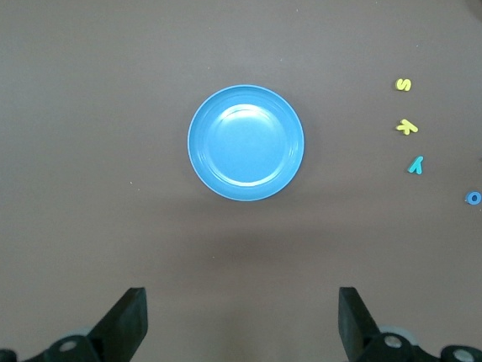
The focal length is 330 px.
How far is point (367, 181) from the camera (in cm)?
59.1
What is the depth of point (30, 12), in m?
0.540
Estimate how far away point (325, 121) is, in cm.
57.5
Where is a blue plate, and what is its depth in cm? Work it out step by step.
Position in the image: (246, 142)
Opposite edges: (187, 143), (304, 143)
Size in the image = 304 − 187 = 117 px
Real size ≈ 19.9 cm
Depth = focal length × real size / size in the image = 330 × 19.9 / 117 = 56.1 cm
